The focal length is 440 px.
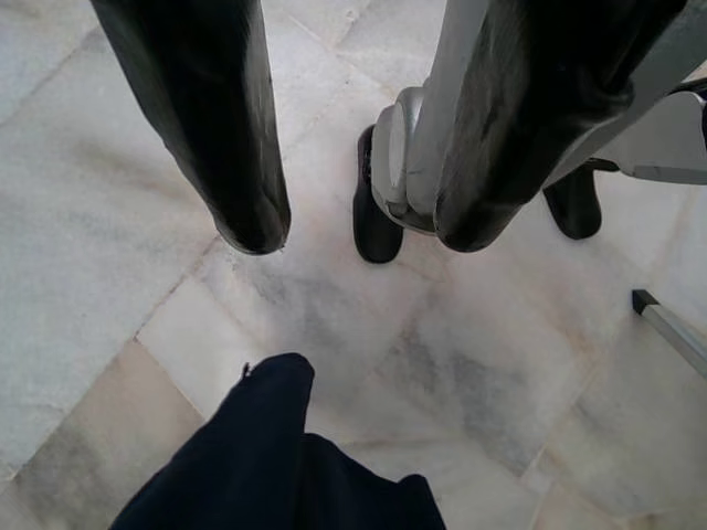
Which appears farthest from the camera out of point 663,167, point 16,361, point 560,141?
point 16,361

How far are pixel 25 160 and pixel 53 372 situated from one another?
28.8 cm

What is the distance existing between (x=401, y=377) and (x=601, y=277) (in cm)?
32.8

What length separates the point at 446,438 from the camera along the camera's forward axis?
61.4cm

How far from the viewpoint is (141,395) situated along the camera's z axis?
58.5 cm

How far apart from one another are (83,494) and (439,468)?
0.478 metres

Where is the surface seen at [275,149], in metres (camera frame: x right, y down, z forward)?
(-0.015, -0.023, 0.084)

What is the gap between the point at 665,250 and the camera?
2.135 ft

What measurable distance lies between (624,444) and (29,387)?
832 mm

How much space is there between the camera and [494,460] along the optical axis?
618 millimetres

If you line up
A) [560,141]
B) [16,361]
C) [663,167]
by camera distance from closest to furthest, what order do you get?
[560,141], [663,167], [16,361]

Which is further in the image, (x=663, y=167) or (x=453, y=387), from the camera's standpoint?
(x=453, y=387)

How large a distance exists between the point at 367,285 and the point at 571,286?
29.9cm

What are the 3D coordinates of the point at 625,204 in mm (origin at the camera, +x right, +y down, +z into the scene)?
(404, -98, 651)

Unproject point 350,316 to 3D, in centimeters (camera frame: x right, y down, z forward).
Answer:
(-0.5, 6.3, 61.4)

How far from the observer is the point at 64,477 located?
0.575m

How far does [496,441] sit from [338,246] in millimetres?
354

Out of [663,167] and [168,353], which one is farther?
[168,353]

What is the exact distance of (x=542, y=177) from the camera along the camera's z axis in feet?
0.225

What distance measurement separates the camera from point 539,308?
0.634 m

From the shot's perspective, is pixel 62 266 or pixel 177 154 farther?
pixel 62 266

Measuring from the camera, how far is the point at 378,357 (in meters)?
0.613

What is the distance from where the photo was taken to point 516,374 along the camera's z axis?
62.7 centimetres
